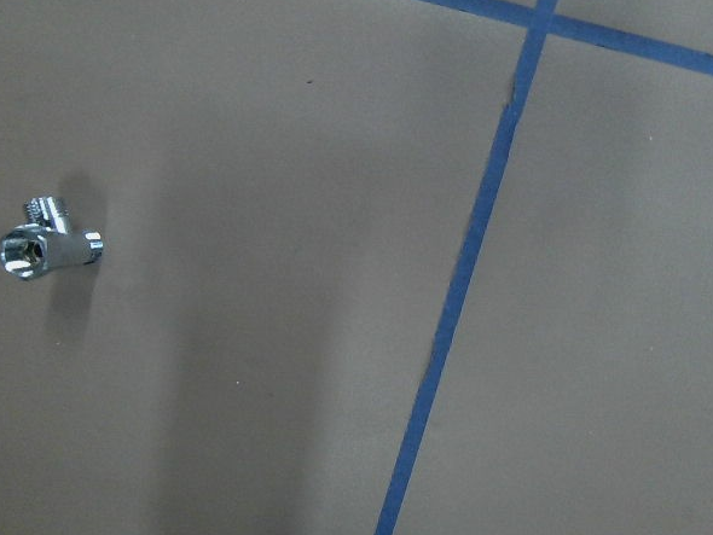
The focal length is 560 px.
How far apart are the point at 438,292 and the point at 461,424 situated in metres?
0.077

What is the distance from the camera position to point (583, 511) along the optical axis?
0.319 meters

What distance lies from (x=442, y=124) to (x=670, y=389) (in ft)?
0.632

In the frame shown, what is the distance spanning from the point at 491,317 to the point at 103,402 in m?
0.235

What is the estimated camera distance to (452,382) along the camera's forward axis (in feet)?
1.043

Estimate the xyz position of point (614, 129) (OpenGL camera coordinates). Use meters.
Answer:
(0.137, 0.073, -0.298)

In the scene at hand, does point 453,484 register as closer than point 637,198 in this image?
No

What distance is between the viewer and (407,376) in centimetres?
32.0

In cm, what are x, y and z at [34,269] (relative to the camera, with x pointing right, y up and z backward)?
(-15.9, -0.1, -27.5)

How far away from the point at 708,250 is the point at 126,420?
345 mm

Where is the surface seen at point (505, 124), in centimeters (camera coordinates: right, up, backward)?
(8.0, 7.7, -30.2)

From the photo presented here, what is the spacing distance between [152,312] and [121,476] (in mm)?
105

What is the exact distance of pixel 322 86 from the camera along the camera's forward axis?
12.12 inches

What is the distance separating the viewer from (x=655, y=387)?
30.9cm

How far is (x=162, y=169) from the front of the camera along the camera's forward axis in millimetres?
319

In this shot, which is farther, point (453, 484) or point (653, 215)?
point (453, 484)

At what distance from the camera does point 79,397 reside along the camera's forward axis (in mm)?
336

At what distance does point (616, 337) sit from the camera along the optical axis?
1.012ft

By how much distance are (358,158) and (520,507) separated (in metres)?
0.220

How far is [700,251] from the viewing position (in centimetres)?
30.1
